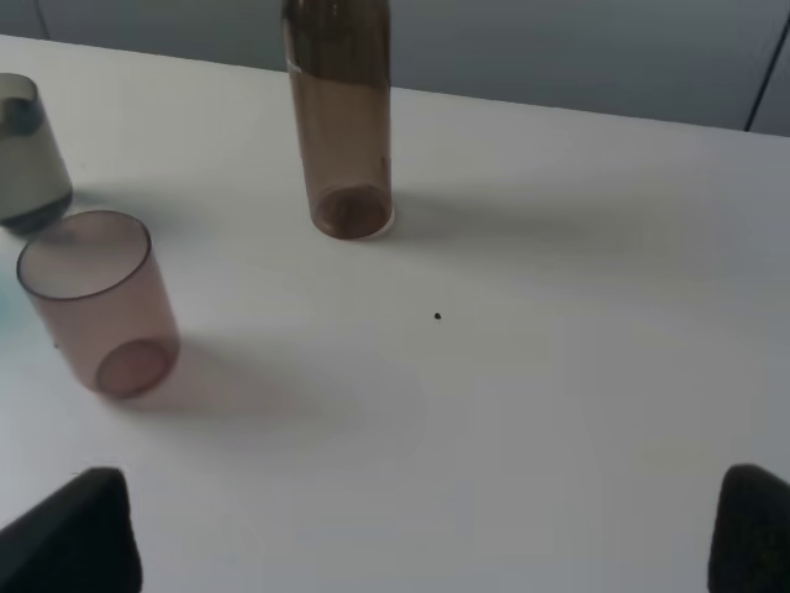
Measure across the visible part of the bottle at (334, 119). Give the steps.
Physical span ≈ 6.2 cm
Edges: (296, 120), (390, 118)
Span in the image = sqrt((390 - 296)^2 + (120 - 118)^2) = 94 px
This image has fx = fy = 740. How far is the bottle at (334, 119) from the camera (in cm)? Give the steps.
Depth = focal length * physical span / span in the image = 740 * 6.2 / 94 = 48.8 cm
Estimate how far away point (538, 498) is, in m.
0.395
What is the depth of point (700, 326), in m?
0.474
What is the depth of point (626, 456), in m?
0.410
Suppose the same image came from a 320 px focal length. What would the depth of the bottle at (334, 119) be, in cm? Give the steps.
Depth = focal length * physical span / span in the image = 320 * 6.2 / 94 = 21.1 cm
